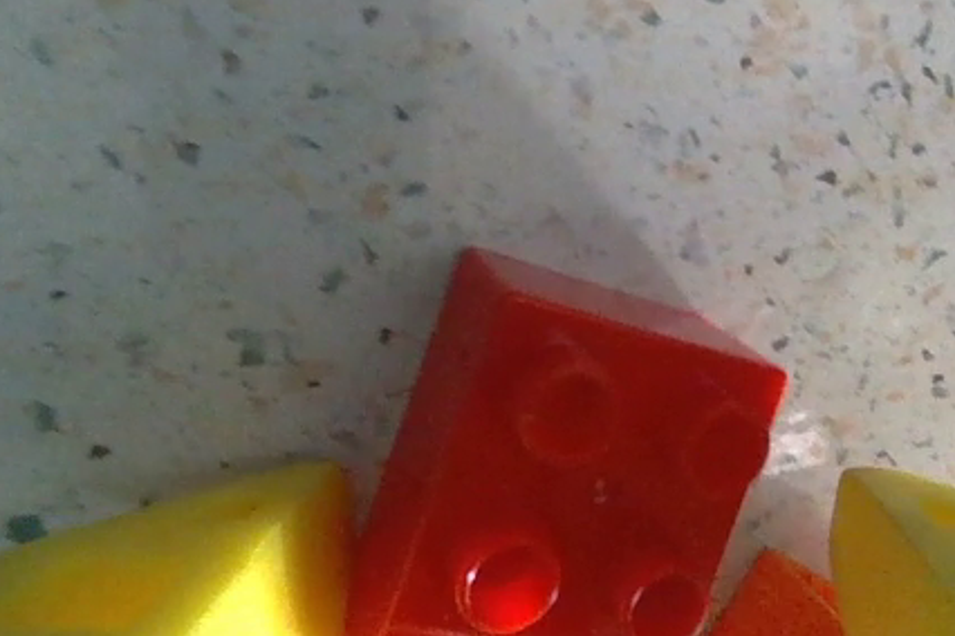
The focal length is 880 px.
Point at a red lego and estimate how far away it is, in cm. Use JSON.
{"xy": [581, 449], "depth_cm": 7.8}
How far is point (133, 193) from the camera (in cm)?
8.3
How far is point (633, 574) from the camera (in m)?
0.083
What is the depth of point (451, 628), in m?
0.080
